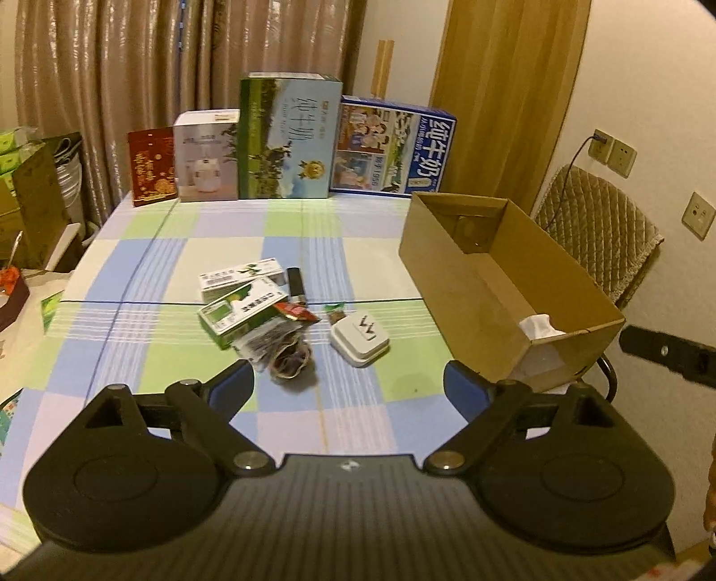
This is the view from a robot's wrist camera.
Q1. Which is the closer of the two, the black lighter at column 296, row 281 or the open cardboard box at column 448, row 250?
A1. the open cardboard box

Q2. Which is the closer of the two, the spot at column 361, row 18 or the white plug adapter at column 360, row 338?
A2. the white plug adapter at column 360, row 338

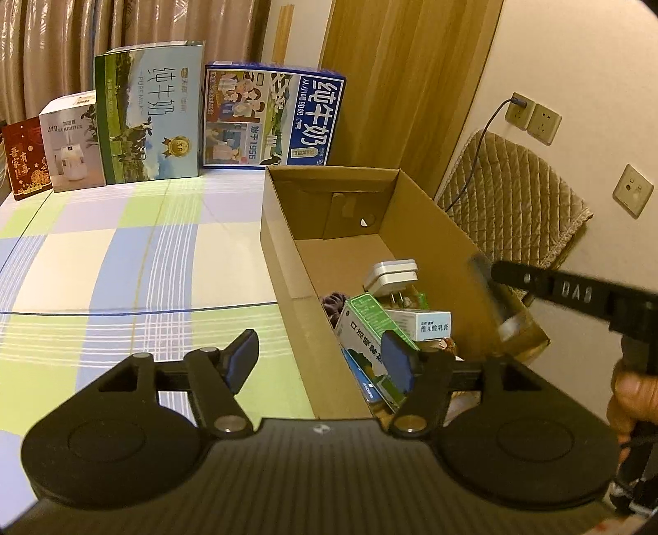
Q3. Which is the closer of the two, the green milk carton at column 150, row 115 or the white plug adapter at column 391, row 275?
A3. the white plug adapter

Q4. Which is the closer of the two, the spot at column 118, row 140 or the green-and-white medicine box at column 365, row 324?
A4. the green-and-white medicine box at column 365, row 324

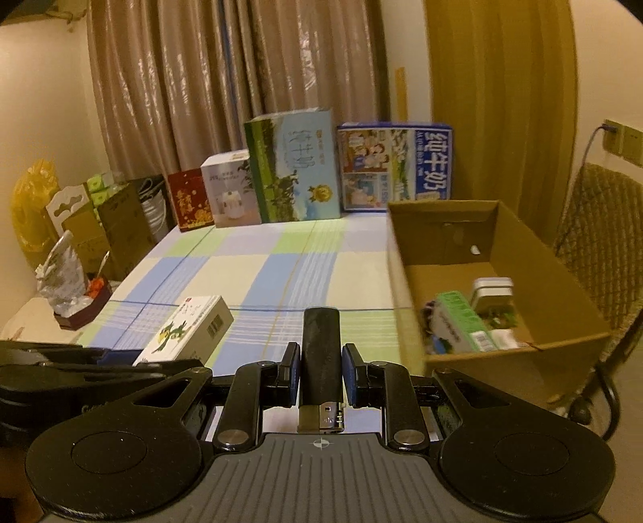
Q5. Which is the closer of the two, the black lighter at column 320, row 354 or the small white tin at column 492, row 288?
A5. the black lighter

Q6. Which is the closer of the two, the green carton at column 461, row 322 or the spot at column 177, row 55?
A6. the green carton at column 461, row 322

